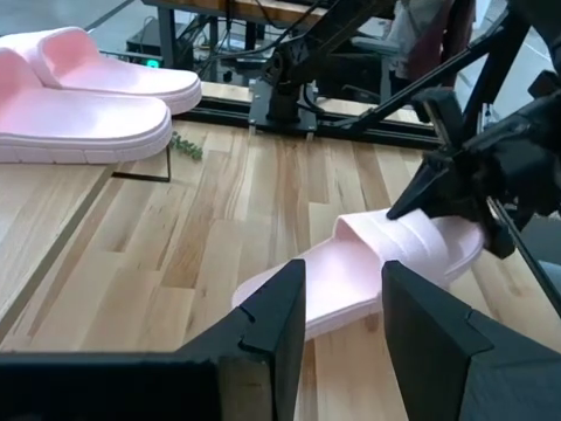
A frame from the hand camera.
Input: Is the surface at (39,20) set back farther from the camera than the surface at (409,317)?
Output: Yes
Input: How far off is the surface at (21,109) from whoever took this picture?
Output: Around 34.2 cm
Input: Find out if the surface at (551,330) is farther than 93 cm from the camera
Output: No
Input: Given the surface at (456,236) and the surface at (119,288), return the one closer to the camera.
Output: The surface at (456,236)
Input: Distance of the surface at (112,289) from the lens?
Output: Around 42.2 cm
